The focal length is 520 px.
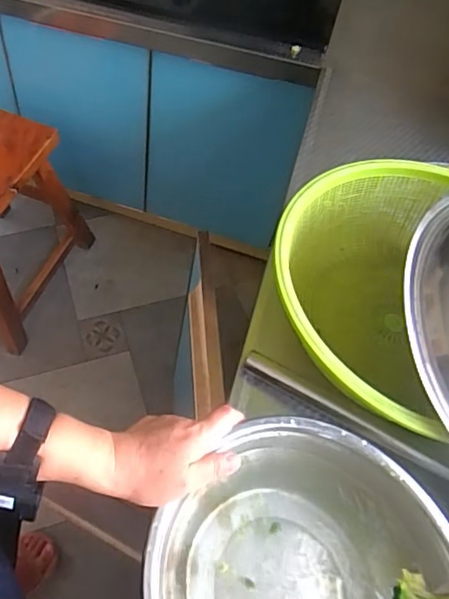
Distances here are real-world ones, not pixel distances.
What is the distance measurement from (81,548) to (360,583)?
86.6cm

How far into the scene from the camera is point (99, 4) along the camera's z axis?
98.2cm

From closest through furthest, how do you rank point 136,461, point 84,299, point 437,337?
point 136,461 → point 437,337 → point 84,299

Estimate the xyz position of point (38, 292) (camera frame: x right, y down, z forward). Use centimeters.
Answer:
(-54.7, -2.8, 143.6)

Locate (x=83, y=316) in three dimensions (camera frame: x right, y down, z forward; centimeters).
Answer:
(-41.1, 3.9, 144.4)

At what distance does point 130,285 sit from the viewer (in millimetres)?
1530

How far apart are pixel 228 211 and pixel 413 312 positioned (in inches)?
33.55

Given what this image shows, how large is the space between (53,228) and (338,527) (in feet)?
4.28

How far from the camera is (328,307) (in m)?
0.69

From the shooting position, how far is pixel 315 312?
2.267ft

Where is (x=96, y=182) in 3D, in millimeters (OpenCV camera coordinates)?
(-389, -354, 1453)

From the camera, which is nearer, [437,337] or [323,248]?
[437,337]

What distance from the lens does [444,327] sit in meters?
0.59

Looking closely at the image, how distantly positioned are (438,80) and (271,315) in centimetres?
60.2

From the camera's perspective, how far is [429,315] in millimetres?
599

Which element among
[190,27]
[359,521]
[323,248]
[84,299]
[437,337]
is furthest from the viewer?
[84,299]

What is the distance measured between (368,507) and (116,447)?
24.5 cm

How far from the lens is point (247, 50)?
952 millimetres

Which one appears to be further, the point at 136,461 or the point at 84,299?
the point at 84,299

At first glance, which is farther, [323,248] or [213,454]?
[323,248]

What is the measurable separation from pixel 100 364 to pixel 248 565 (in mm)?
945

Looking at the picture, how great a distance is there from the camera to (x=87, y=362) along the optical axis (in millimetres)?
1395

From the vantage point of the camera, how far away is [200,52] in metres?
0.99
